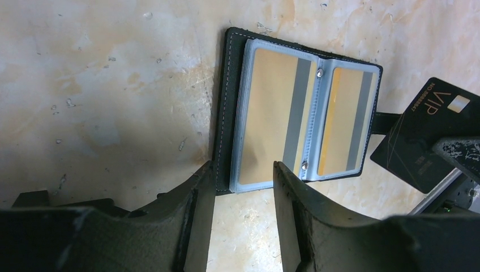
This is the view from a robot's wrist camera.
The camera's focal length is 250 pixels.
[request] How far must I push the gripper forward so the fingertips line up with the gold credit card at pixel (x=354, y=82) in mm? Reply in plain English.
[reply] 75 mm from the fingertips.
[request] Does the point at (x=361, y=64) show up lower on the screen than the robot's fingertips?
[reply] No.
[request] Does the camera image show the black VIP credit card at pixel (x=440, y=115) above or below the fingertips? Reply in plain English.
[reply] The black VIP credit card at pixel (x=440, y=115) appears above the fingertips in the camera image.
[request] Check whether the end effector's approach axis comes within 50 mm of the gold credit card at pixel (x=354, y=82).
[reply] No
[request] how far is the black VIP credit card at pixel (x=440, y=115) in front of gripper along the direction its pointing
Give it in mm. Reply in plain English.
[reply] Around 53 mm forward.
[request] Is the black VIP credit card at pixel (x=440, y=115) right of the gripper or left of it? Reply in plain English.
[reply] Right!
